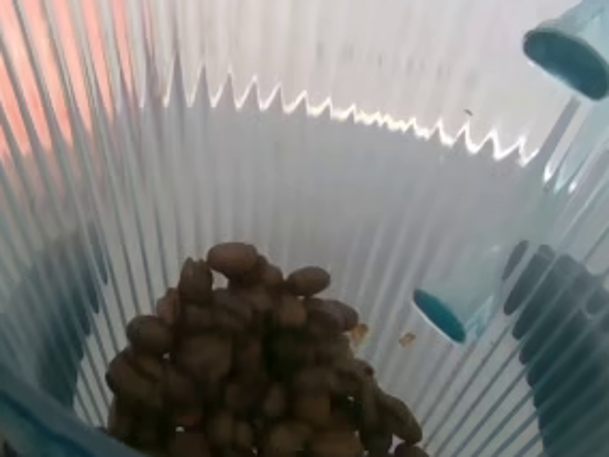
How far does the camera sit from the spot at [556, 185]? 13 centimetres
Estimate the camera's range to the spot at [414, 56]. 13 centimetres
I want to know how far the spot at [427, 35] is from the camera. 13 centimetres
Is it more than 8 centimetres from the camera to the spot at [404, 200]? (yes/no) yes
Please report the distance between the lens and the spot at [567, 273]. 12 centimetres
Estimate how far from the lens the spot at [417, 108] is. 14 centimetres
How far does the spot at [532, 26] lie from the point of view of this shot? 12 centimetres
